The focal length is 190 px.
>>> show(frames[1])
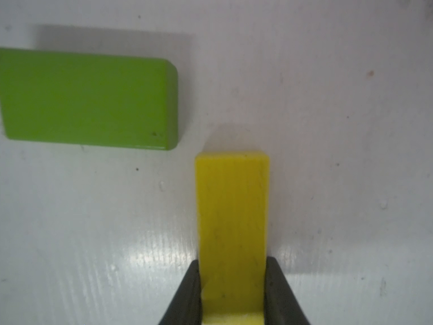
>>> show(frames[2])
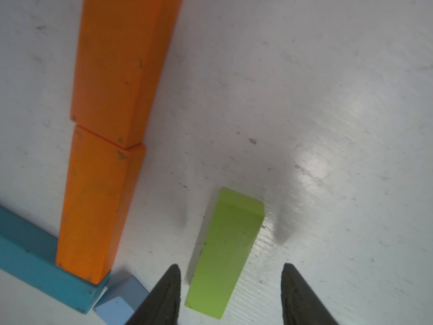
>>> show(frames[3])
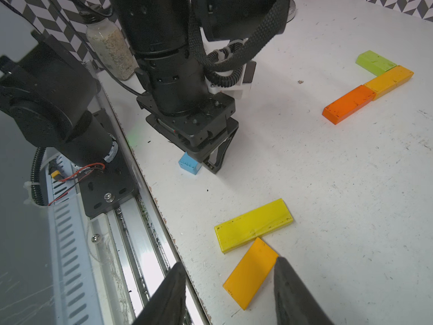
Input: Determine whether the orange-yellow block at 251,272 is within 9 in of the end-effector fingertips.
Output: Yes.
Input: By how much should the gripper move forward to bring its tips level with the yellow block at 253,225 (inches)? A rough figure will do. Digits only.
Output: 4
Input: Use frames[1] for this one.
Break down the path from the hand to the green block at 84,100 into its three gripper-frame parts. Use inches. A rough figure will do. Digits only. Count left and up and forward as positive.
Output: 2, 3, 0
